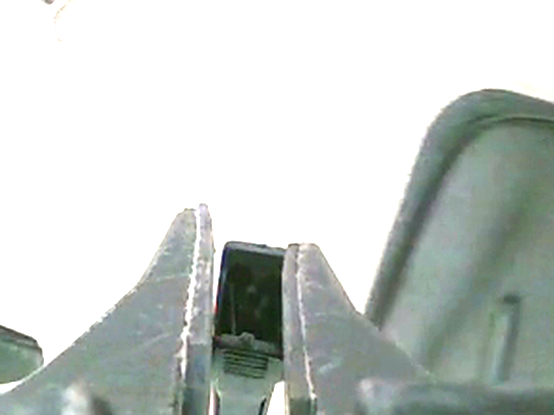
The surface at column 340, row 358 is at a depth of 89 mm.
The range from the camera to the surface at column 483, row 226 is 283 mm.
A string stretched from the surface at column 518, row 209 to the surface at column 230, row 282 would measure 184 mm.
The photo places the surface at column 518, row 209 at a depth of 280 mm.
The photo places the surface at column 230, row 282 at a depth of 118 mm.
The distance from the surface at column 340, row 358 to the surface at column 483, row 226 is 204 mm.
